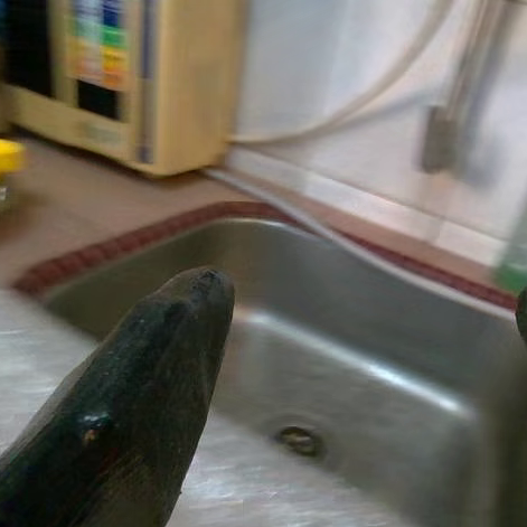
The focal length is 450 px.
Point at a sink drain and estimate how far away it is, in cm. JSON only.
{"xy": [298, 439], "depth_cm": 45.1}
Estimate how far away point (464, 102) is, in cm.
46.6
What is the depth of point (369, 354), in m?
0.526
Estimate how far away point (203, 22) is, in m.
0.454
